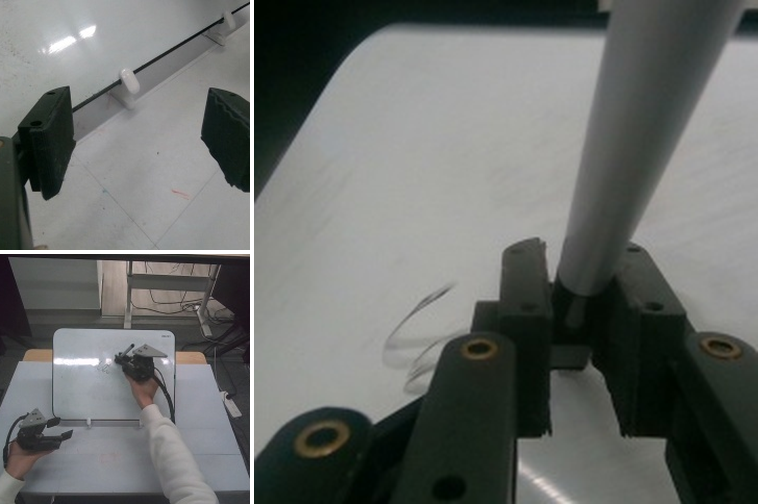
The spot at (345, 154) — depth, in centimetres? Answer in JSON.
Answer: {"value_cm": 21.9}
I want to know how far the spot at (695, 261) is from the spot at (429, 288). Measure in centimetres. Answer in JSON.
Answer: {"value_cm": 8.6}
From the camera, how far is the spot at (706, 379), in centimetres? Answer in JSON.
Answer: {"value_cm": 6.1}
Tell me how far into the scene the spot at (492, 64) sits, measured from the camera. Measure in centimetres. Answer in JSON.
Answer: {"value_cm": 18.5}
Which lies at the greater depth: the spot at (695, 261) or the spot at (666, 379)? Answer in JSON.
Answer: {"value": "spot at (695, 261)"}
